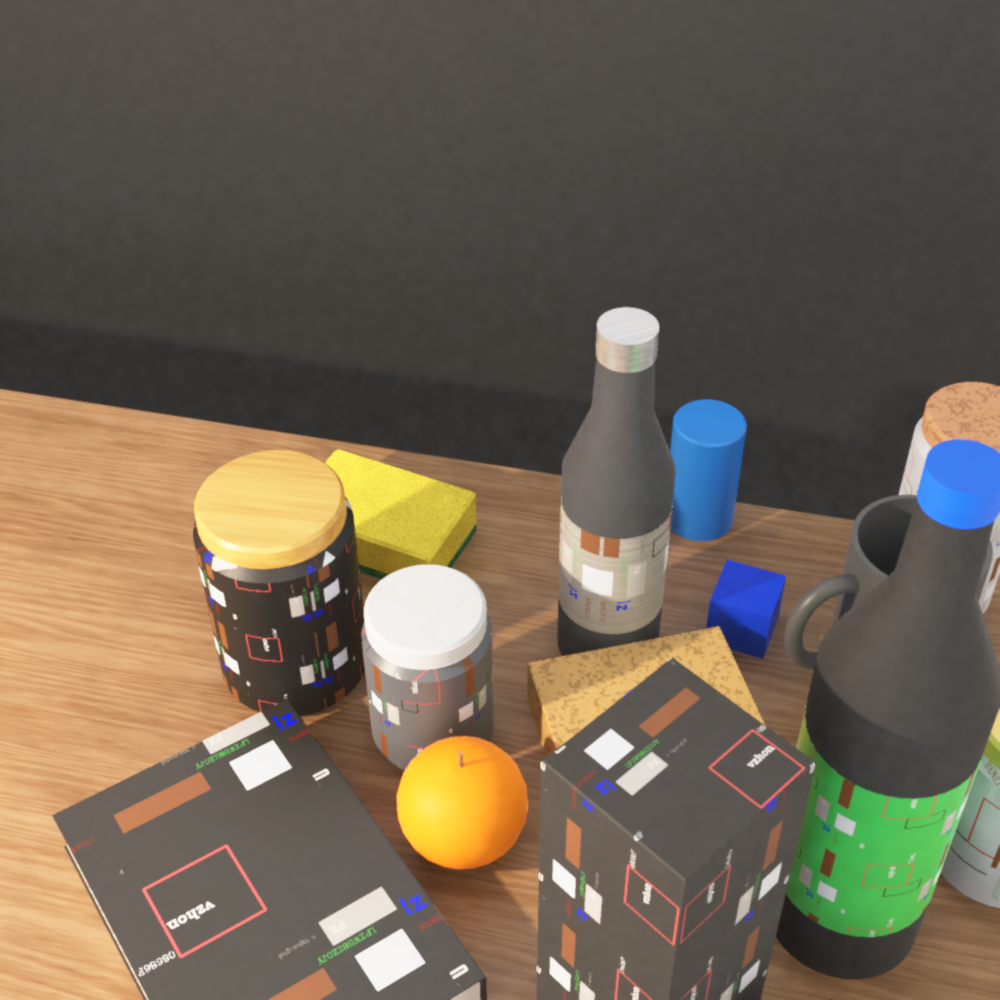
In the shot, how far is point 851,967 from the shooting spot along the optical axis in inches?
27.50

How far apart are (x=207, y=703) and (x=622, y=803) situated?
1.193 ft

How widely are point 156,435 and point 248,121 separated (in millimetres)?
352

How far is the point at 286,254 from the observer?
4.295 ft

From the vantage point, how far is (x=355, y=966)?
0.68m

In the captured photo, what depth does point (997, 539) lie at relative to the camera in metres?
0.82

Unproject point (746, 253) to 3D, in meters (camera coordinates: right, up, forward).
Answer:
(0.202, 0.202, 1.197)

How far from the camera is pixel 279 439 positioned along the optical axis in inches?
39.33

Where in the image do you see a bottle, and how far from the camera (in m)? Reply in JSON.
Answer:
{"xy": [897, 731], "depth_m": 0.578}

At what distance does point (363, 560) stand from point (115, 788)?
214 millimetres

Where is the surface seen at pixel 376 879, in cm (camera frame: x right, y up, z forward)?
(-6.1, -18.6, 71.5)

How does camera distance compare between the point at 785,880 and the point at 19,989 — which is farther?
the point at 19,989

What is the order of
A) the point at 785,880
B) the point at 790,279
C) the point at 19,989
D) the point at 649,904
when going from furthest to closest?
the point at 790,279
the point at 19,989
the point at 785,880
the point at 649,904

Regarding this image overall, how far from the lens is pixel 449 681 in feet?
2.42

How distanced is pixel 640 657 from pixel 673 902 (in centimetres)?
29.0

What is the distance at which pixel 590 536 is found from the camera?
0.77m

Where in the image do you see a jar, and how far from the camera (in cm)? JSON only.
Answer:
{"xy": [281, 580], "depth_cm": 74.3}

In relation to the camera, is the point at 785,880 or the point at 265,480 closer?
the point at 785,880

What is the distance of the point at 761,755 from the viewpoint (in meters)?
0.55
